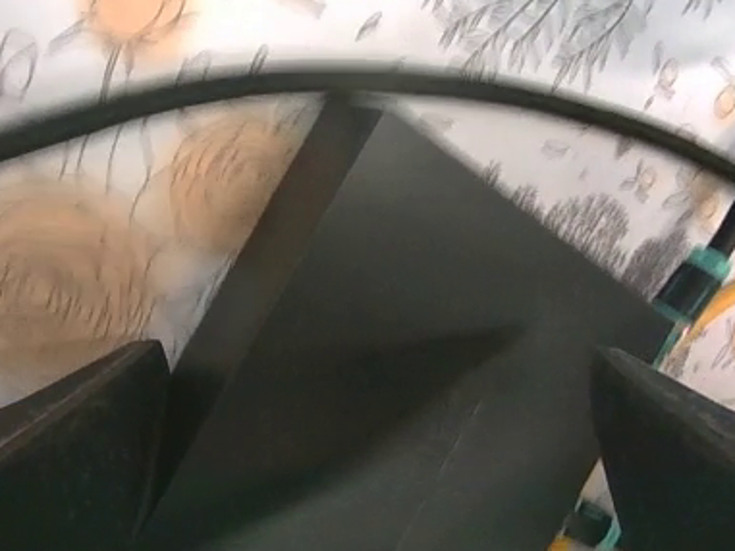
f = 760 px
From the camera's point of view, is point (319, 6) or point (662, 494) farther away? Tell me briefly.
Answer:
Between point (319, 6) and point (662, 494), the one that lies farther from the camera is point (319, 6).
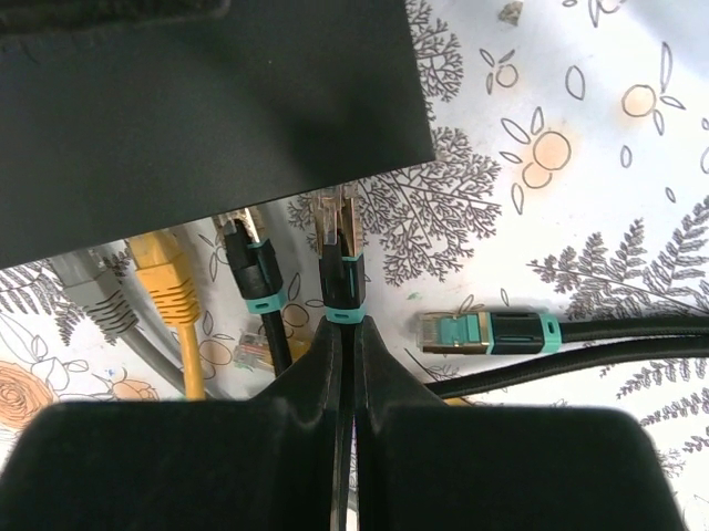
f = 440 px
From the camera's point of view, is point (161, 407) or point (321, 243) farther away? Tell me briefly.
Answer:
Between point (161, 407) and point (321, 243), the one that lies farther from the camera is point (321, 243).
